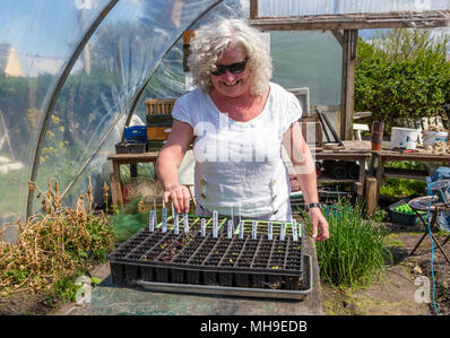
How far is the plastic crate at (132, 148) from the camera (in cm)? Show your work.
Edges: (115, 148), (146, 148)
Actual size: about 39.1 cm
Size in the image = 146 - 115 = 31 px
Focal length: about 410 px
Depth = focal length * actual size / size in the image = 410 * 39.1 / 31 = 517.1 cm
